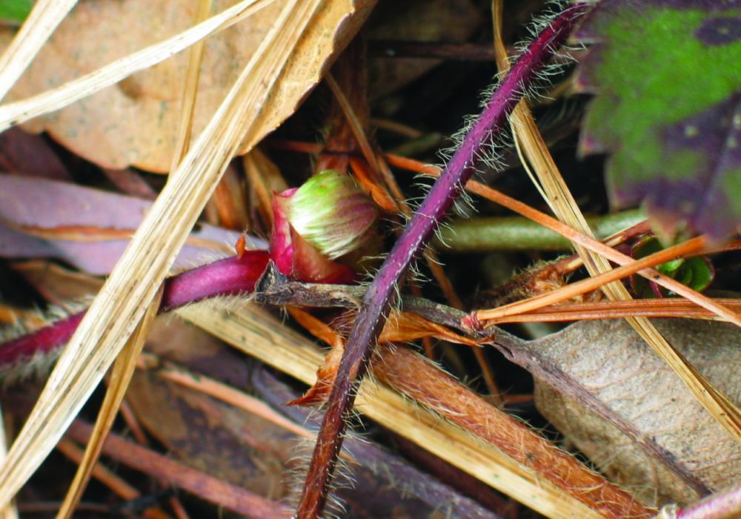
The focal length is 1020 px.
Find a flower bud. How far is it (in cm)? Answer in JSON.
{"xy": [321, 227], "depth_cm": 10.0}
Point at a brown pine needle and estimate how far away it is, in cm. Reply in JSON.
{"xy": [590, 281], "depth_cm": 10.0}
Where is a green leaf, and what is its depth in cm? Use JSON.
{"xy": [671, 268], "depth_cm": 10.1}
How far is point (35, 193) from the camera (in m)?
0.128
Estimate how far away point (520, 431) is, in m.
0.106
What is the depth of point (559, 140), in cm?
11.6
